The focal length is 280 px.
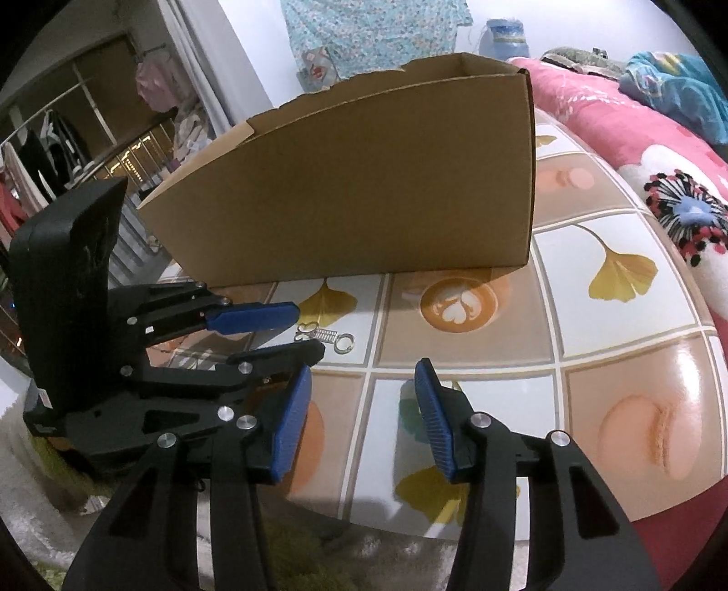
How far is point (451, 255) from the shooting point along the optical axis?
6.23 inches

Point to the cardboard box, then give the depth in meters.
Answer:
(364, 181), 0.129 meters

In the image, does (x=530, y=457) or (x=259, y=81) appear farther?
(x=259, y=81)

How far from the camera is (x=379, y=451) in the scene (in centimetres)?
11.6

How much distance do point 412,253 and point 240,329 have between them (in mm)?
116

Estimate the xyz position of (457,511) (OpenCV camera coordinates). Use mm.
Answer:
(40, 88, 87)

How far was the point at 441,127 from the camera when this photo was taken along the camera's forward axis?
0.097 metres

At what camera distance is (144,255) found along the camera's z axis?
1965 mm

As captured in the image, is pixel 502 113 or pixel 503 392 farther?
pixel 503 392

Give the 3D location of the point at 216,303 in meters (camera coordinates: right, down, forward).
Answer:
(-0.087, 0.002, 0.153)

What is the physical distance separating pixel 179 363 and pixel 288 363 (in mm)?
142

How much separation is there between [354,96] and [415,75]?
0.076 meters

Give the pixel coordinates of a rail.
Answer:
(41, 111)

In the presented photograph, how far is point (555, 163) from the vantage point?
0.184 m

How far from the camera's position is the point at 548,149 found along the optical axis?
0.658 ft

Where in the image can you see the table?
(614, 341)

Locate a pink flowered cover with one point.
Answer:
(614, 118)

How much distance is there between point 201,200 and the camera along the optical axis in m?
0.156

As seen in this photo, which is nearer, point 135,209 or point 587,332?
point 587,332

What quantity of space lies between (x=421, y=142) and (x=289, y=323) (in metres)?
0.136

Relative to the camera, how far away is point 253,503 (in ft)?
0.166
